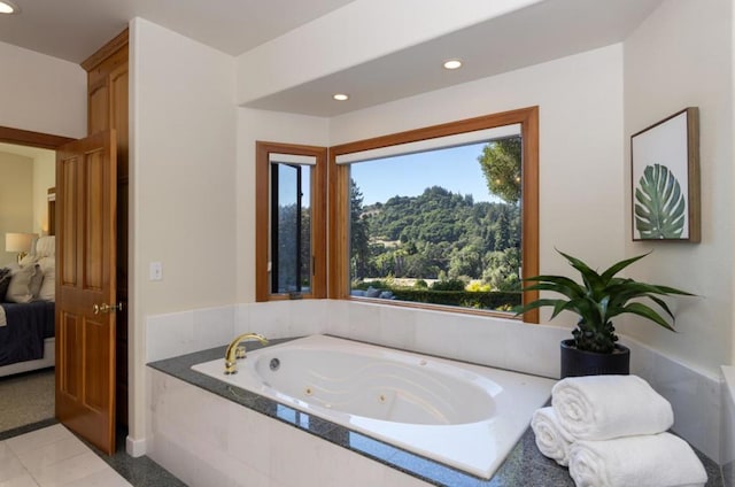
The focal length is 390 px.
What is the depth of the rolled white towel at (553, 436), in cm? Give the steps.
Opposite edges: (536, 409), (566, 467)
True size ≈ 22.2 cm
Size in pixels = √((566 - 536)² + (467 - 409)²) = 65 px
Depth = focal length · true size / size in pixels = 390 · 22.2 / 65 = 133.2 cm
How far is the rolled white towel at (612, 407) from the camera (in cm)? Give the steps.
Opposite edges: (553, 410), (669, 402)
True size ≈ 35.8 cm
Size in pixels = √((669 - 553)² + (410 - 402)²) = 116 px
Depth = focal length · true size / size in pixels = 390 · 35.8 / 116 = 120.4 cm
